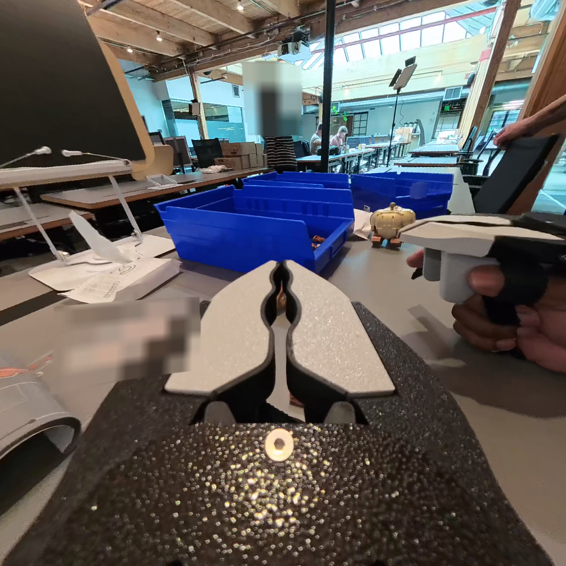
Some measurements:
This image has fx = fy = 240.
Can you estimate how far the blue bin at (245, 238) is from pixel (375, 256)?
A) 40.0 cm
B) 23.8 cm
B
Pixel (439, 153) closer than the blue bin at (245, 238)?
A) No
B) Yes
A
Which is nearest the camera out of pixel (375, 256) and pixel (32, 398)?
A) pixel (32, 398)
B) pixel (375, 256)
A
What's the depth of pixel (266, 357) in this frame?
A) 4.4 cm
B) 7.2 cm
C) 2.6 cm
B
